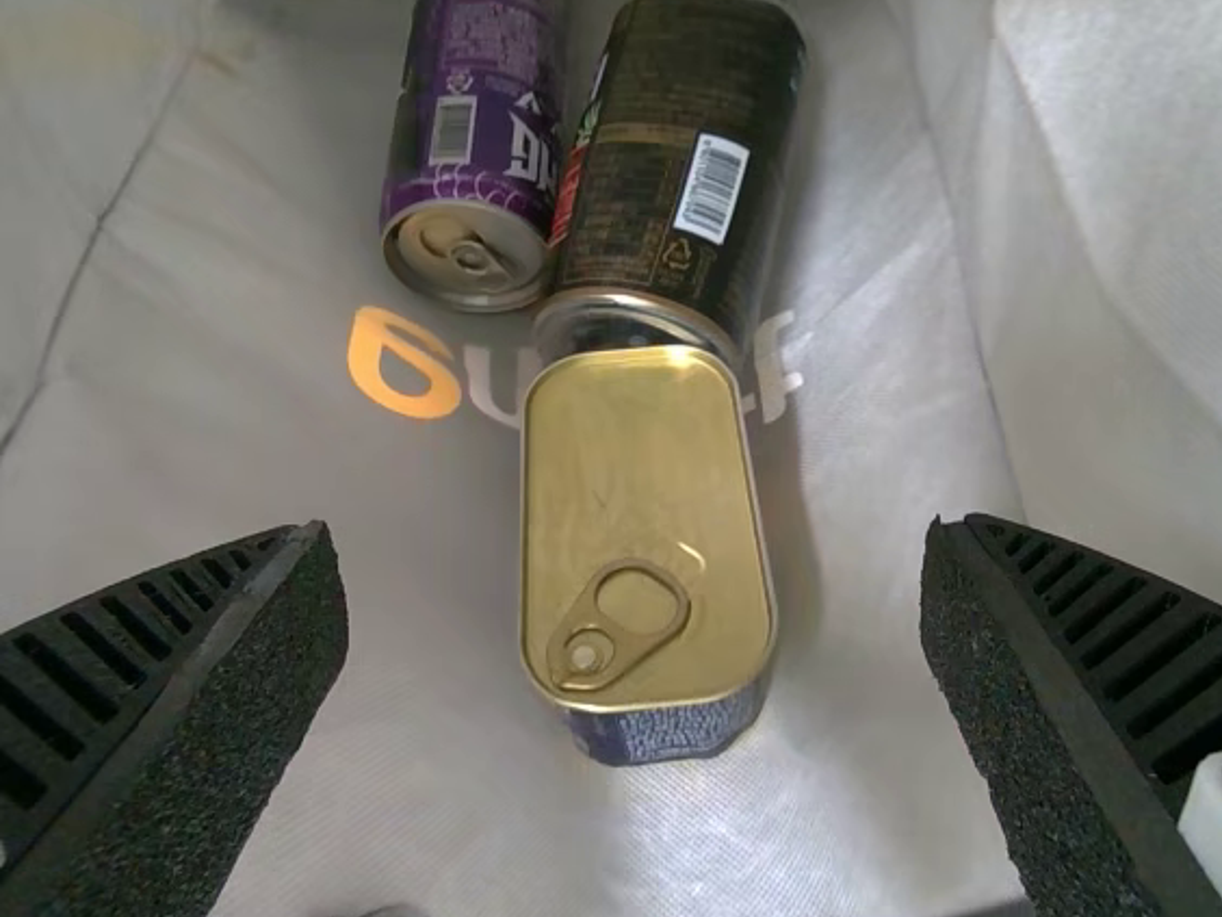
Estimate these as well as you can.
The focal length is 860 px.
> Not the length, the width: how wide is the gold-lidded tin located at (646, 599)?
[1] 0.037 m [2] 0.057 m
2
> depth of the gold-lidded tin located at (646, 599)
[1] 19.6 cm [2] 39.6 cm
1
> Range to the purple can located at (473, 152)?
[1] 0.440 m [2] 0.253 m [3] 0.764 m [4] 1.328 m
2
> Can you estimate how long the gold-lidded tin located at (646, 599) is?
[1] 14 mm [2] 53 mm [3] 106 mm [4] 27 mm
3
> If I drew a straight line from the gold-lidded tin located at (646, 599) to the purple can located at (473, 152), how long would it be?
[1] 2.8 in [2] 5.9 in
2
